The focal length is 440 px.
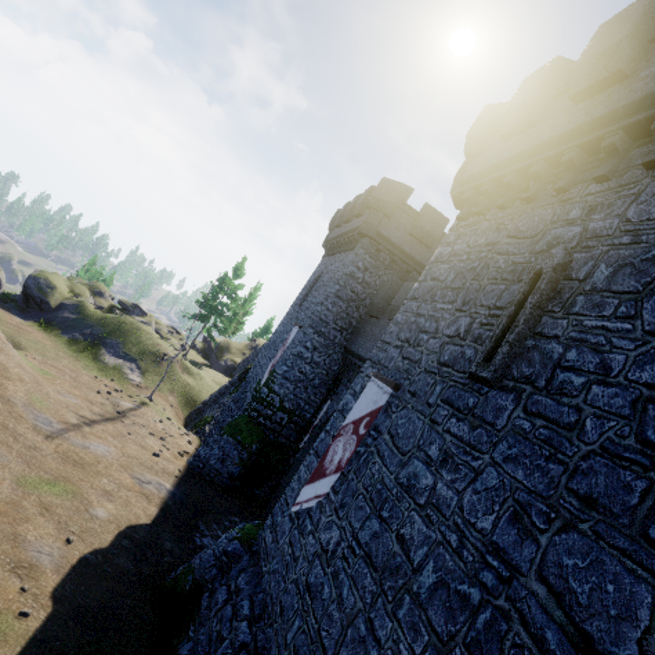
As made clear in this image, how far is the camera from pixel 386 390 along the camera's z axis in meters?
10.4

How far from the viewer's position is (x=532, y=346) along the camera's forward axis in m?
6.88

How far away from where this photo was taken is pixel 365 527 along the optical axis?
27.0 ft

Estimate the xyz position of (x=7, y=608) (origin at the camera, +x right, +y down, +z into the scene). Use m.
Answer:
(-6.56, 5.73, 9.80)

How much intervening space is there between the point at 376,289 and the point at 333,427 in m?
12.4

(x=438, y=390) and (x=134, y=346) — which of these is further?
(x=134, y=346)

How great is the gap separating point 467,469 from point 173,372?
29.3 metres

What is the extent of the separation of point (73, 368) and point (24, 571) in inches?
708

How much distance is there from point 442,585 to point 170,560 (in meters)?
11.0

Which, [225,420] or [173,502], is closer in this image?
[173,502]

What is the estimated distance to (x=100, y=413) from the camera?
71.5 ft

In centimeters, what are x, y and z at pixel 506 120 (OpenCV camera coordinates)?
(474, -549, 1116)

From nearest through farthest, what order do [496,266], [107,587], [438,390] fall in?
[438,390]
[496,266]
[107,587]

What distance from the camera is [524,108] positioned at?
1045 cm

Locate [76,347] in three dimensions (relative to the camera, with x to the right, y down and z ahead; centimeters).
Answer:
(-1682, 121, 3048)

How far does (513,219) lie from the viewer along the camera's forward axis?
9.74 metres

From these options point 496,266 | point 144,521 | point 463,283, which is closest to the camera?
point 496,266

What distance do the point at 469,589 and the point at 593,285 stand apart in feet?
14.7

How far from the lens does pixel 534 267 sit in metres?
7.74

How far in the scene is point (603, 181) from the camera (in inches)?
296

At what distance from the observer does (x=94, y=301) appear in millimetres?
43585

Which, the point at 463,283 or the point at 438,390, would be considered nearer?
the point at 438,390

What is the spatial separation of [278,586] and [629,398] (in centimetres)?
810
